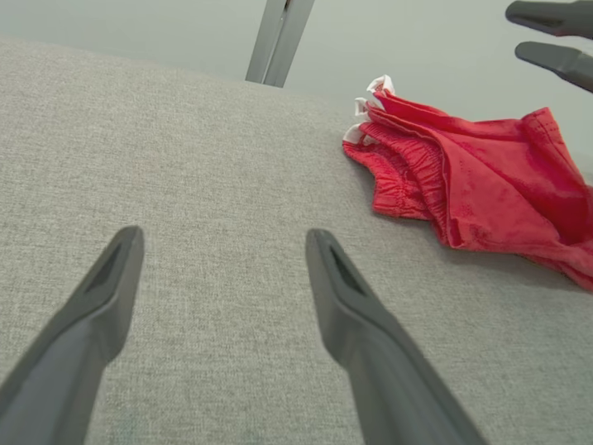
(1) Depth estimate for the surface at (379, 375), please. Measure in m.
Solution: 0.073 m
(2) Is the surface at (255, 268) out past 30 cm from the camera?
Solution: No
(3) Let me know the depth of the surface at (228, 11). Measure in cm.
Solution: 65.4 cm
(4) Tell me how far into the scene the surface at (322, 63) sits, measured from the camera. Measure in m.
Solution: 0.758 m
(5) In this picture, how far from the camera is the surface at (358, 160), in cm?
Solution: 31.9 cm
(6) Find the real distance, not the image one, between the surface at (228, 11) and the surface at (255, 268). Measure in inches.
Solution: 23.1 in
